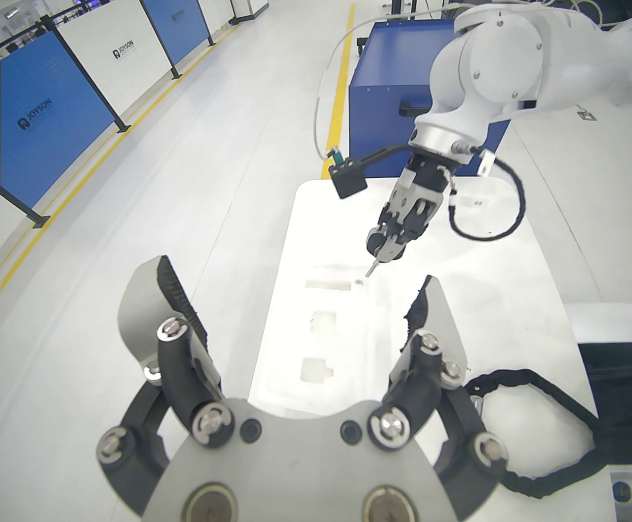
depth to the point at (96, 210) (cm) = 193
the point at (96, 210) → the point at (291, 195) length (cm) = 171
farther target (the point at (204, 91), the point at (201, 35)) = point at (201, 35)
depth to the point at (291, 195) (cm) = 162
